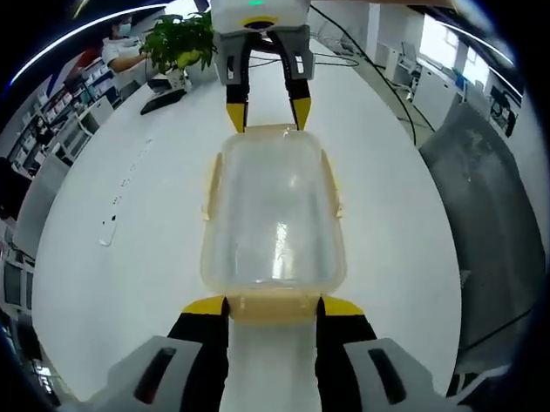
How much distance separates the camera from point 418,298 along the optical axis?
6.02 inches

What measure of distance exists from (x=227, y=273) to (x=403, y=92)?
3.845 m

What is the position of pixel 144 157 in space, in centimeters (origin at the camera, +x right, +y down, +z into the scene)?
(-28.1, -10.9, 31.5)

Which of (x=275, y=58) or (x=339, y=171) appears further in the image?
(x=275, y=58)

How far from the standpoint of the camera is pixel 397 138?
299mm

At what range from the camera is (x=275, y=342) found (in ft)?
0.487

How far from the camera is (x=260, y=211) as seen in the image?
0.194 metres

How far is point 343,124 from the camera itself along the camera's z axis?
0.319 meters

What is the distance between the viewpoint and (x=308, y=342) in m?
0.147

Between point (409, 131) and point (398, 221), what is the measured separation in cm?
223.9

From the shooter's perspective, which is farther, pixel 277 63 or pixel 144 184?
pixel 277 63

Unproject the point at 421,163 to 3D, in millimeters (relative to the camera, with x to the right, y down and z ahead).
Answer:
(279, -85, 263)

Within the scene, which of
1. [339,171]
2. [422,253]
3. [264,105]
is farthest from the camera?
[264,105]

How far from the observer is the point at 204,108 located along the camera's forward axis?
390 mm

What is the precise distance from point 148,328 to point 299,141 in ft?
0.996

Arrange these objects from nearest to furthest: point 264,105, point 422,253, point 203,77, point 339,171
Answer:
point 422,253
point 339,171
point 264,105
point 203,77

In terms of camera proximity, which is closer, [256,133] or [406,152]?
[256,133]

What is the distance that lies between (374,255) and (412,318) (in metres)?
0.100

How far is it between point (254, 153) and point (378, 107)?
373mm

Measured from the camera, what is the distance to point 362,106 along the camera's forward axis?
362mm

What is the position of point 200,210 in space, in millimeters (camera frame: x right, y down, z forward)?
(-100, 5, 235)

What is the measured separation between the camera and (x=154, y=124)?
1.280 ft

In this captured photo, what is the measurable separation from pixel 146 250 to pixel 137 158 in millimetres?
241
